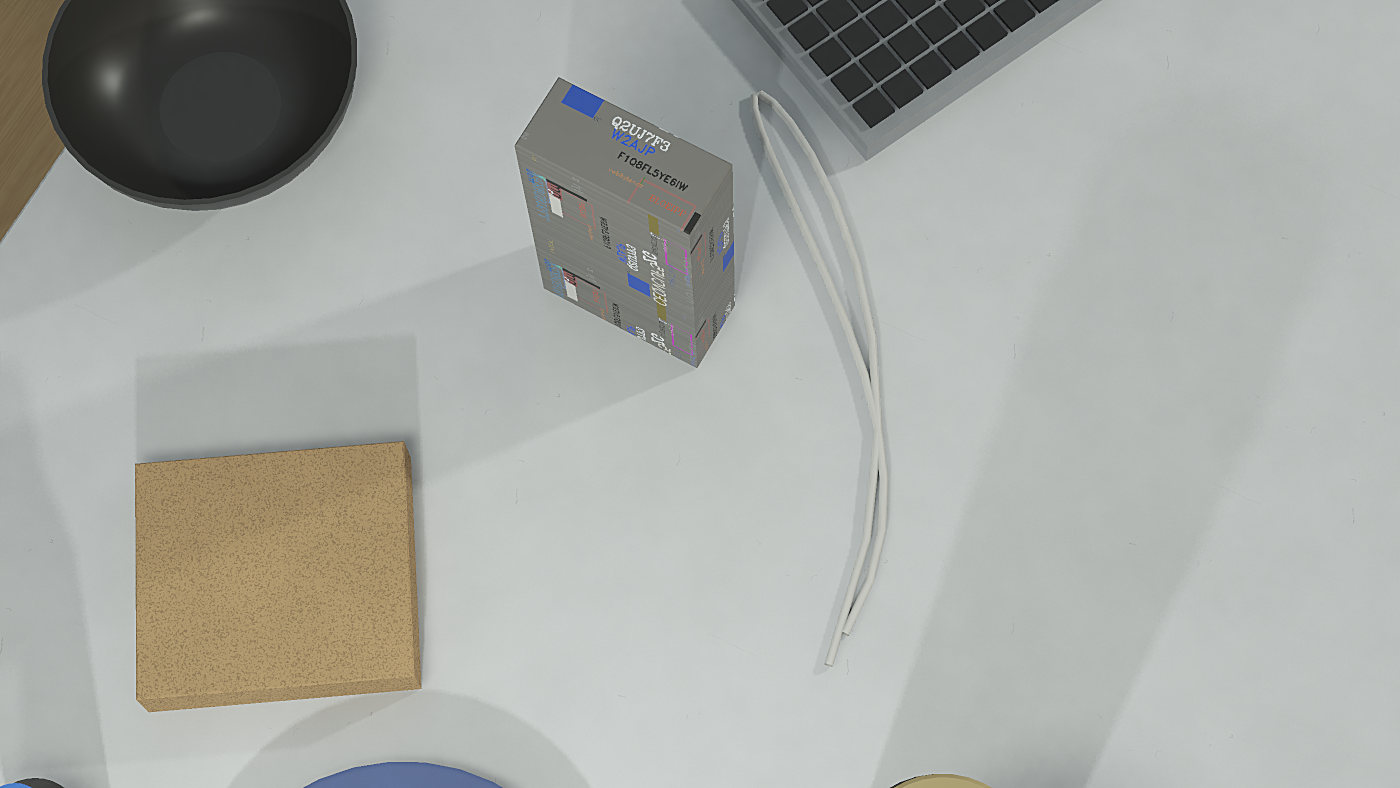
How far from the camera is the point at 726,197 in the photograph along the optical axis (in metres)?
1.150

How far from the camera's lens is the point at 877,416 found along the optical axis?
1265mm

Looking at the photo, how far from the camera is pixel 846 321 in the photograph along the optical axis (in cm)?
128.3

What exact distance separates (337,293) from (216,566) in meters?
0.166

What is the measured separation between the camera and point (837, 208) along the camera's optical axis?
1305 mm

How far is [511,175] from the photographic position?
132.0cm

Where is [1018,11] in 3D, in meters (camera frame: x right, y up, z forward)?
(0.170, 0.205, 1.328)

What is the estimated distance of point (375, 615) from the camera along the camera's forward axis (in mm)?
1210

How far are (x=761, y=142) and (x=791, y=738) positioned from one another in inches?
12.63

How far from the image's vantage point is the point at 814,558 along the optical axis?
4.084 ft

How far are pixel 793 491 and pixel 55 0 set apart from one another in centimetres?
120.1

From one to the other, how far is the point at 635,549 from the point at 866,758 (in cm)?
15.6

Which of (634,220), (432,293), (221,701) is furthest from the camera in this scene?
(432,293)

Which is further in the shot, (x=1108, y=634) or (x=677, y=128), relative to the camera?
(x=677, y=128)

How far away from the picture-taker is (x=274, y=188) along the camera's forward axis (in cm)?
126.9

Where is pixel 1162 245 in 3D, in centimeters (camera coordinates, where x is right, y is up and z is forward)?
(24.2, 7.8, 129.9)

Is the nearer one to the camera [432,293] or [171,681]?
[171,681]
